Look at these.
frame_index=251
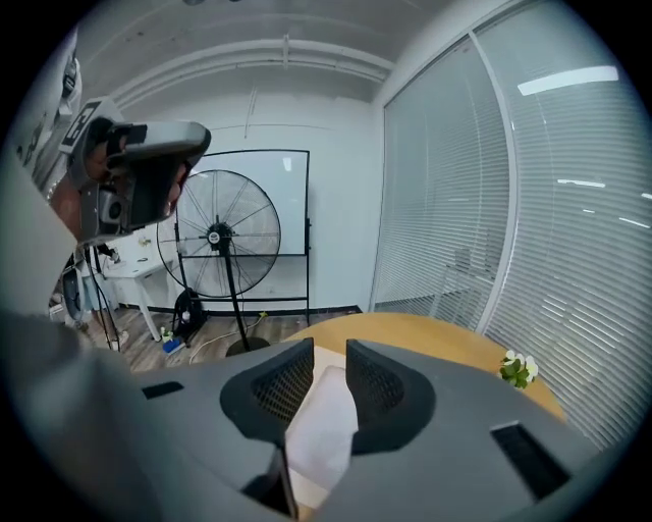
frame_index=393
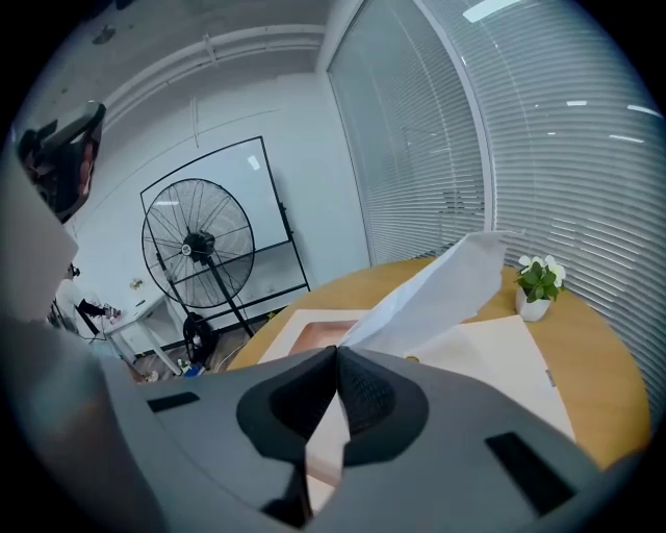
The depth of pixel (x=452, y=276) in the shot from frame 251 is 75 centimeters.
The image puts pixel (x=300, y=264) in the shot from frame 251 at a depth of 169 centimeters.
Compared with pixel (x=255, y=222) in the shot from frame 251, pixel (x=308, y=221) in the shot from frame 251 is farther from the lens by 44 centimeters.
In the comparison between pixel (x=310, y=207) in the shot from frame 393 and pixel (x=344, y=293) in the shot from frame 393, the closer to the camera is pixel (x=344, y=293) in the shot from frame 393.
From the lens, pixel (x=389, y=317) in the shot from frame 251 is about 67 centimeters away.
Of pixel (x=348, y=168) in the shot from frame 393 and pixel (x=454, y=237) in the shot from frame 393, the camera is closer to pixel (x=454, y=237) in the shot from frame 393.
